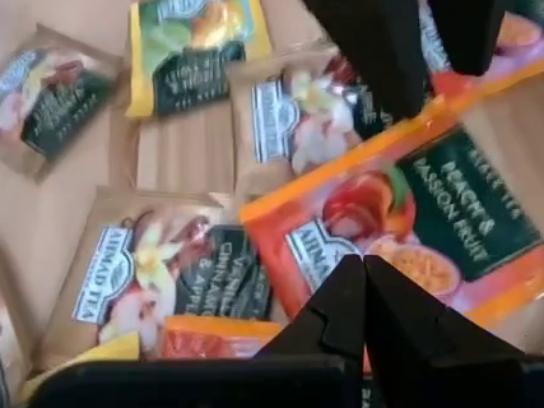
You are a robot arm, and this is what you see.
What is the direct line distance between the surface at (65, 390) and the surface at (181, 41) in inches? 7.1 inches
Is the surface at (181, 41) further away from the camera than the surface at (344, 316)? Yes
Please report the distance between the lens and the surface at (443, 316). (in inches) 2.6 inches
